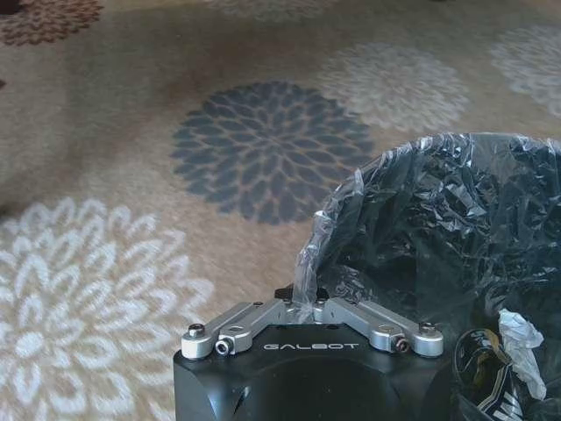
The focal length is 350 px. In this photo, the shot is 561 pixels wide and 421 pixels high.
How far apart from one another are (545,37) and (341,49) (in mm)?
582

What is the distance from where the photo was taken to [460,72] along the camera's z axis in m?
0.813

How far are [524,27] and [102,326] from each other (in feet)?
4.074

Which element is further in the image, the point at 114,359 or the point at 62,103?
the point at 62,103

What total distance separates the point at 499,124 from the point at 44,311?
2.828 feet

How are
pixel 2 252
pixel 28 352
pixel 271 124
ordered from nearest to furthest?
1. pixel 28 352
2. pixel 2 252
3. pixel 271 124

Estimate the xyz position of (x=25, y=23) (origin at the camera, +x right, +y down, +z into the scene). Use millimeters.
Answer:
(-627, -471, 838)

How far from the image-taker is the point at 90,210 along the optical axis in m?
0.537

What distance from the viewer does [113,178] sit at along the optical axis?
57.7cm

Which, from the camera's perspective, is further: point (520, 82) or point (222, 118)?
point (520, 82)

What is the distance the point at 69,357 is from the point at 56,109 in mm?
492

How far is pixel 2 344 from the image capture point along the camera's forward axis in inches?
16.50

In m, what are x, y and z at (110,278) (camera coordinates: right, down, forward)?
(-0.238, 0.087, 0.475)

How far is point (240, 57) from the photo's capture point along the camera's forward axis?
801 millimetres

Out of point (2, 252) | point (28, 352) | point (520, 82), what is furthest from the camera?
point (520, 82)

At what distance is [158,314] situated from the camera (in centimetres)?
45.1

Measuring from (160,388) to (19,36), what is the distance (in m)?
0.880

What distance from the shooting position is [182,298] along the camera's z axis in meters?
0.465

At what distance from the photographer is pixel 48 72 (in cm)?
73.2

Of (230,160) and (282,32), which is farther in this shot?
(282,32)

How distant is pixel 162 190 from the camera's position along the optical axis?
0.567 m

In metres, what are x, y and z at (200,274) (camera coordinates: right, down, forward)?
(-0.115, 0.082, 0.487)

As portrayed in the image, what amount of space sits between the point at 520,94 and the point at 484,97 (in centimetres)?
9.1
